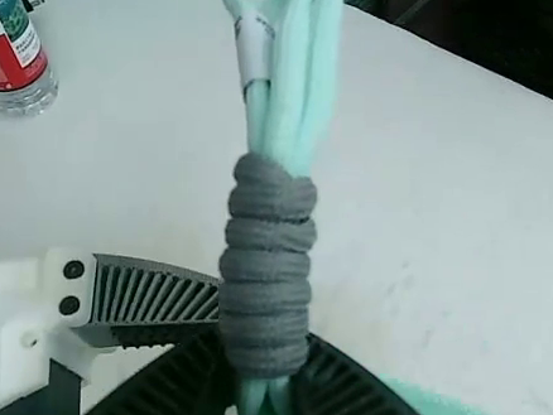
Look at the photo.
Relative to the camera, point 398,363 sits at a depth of 0.387 m.
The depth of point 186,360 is 0.114 m.
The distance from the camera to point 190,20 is 0.615 m.
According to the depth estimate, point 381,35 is 0.586 m from the camera.
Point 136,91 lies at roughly 0.556 m from the camera.
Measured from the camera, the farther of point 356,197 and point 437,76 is point 437,76.
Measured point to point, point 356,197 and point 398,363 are 0.145 m apart.
